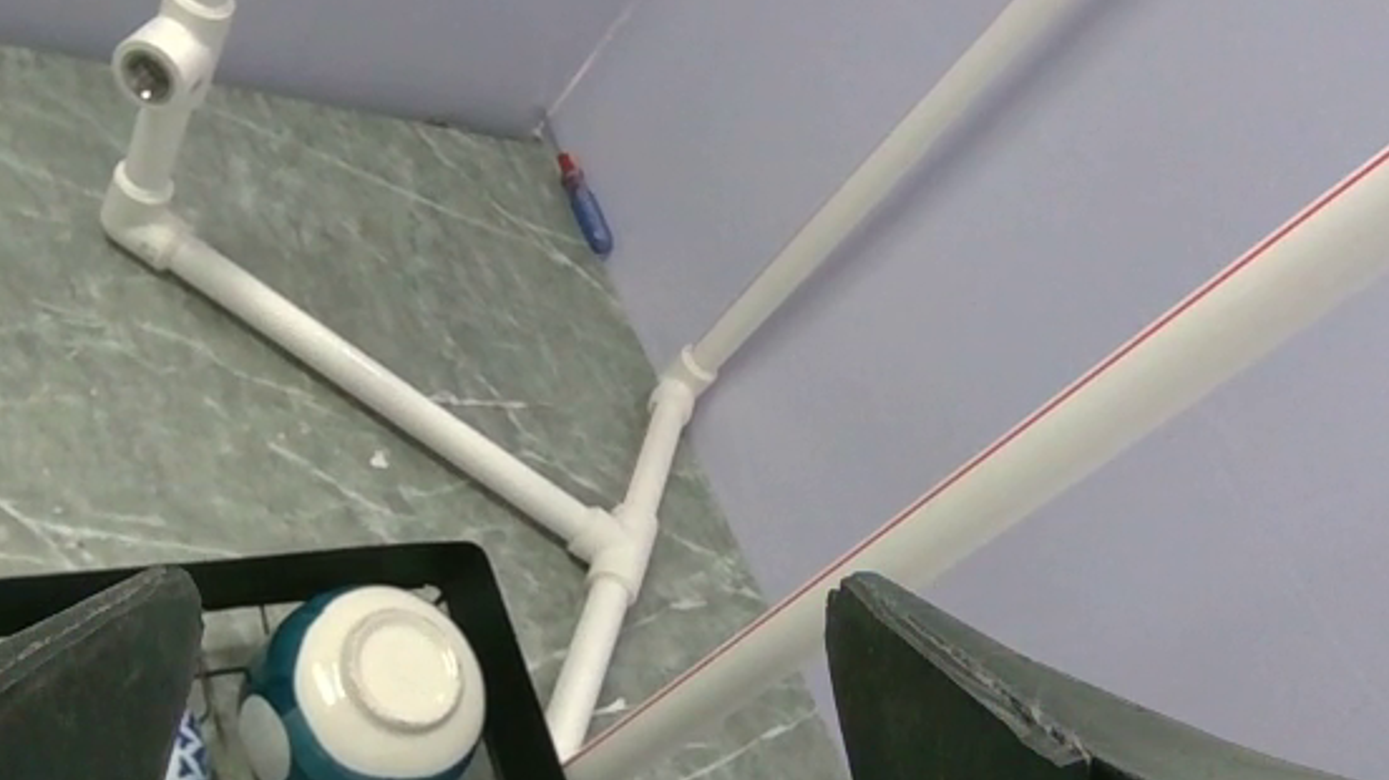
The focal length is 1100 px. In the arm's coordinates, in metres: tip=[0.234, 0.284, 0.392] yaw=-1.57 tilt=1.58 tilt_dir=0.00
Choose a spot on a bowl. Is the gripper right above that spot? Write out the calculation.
Bowl: pixel (358, 708)
Where the gripper would land: below the picture
Gap right in the picture ~ 0.083 m
Gap up in the picture ~ 0.140 m
Picture right, in the arm's axes = (cos(yaw), sin(yaw)) = (cos(-1.57), sin(-1.57)) = (0.001, -1.000)
Picture up, in the arm's axes = (-sin(yaw), cos(yaw)) = (1.000, 0.001)
Move = gap right * picture right + gap up * picture up = 0.083 * (0.001, -1.000) + 0.140 * (1.000, 0.001) = (0.140, -0.083) m
New position = tip + move = (0.234, 0.284) + (0.140, -0.083) = (0.374, 0.201) m
Distance to move = sqrt(0.140**2 + (-0.083)**2) = 0.163 m
Lined up (within 0.02 m)? 0.163 >= 0.02, so no
